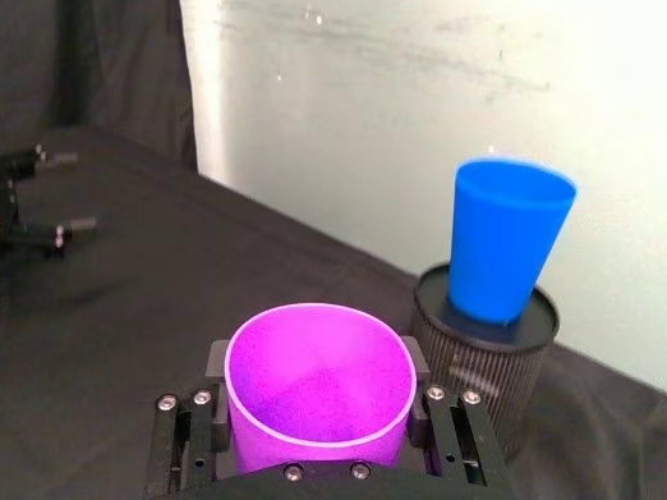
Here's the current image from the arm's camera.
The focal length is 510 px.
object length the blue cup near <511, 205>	0.10 m
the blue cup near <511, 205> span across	0.05 m
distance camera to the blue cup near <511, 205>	0.25 m
